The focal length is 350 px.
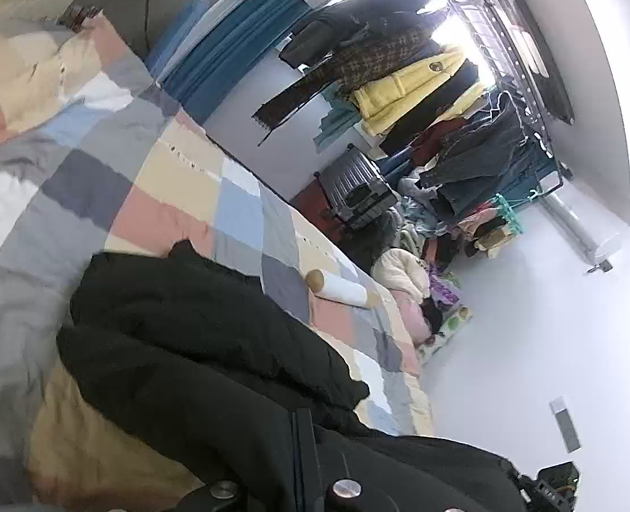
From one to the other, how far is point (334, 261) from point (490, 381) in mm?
1460

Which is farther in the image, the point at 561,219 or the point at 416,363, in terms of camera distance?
the point at 561,219

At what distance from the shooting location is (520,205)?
2.328 meters

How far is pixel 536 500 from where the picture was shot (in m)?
0.336

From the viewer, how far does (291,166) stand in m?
2.823

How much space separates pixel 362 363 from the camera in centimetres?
106.1

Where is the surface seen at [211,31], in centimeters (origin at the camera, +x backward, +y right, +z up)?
(-189.6, -61.7, 151.4)

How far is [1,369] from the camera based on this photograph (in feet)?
0.877

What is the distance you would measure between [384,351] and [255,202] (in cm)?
70.6

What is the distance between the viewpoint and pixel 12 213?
0.391m

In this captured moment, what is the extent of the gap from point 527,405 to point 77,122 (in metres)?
2.483

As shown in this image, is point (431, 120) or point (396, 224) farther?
point (396, 224)

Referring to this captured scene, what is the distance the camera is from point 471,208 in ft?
6.652

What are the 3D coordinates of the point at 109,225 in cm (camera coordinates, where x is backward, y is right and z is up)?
(-57.4, -37.7, 7.3)

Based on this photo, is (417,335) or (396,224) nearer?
(417,335)

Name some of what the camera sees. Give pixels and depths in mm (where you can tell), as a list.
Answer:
- white roll [343,288]: 1135 mm
- large black padded jacket [200,341]
- patchwork quilt [6,226]: 370 mm
- clothes rack [451,101]: 1522 mm

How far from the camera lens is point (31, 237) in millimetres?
398

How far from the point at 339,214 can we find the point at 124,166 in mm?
1847
